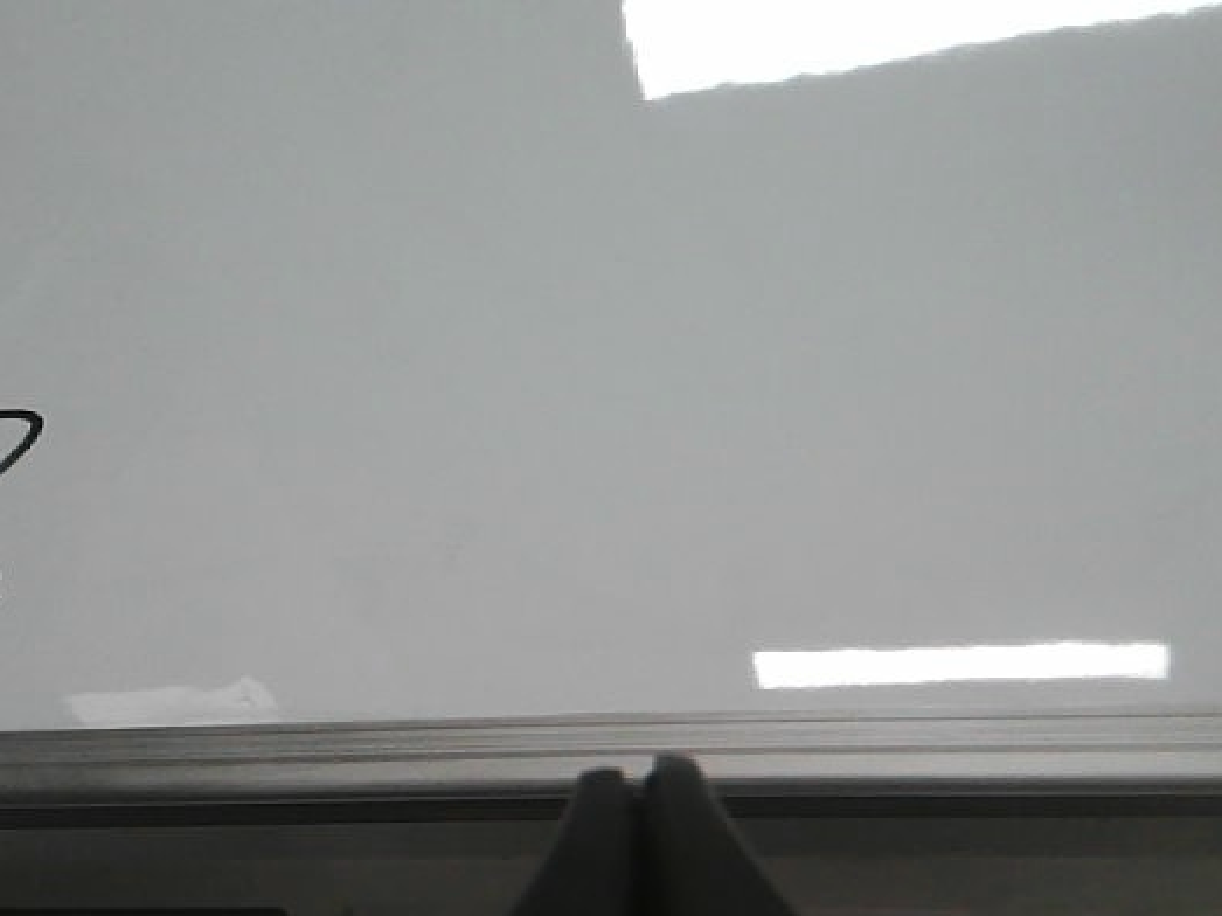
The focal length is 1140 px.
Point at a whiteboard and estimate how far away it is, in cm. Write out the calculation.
Position in the image: (470, 379)
Opposite edges: (633, 52), (633, 711)
Size in the image = 711 - 52 = 659 px
True size ~ 18.5 cm
Distance = focal length * true size / size in the image = 1140 * 18.5 / 659 = 32.0 cm
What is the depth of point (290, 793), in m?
0.315
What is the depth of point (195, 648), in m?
0.330
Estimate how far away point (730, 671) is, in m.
0.301
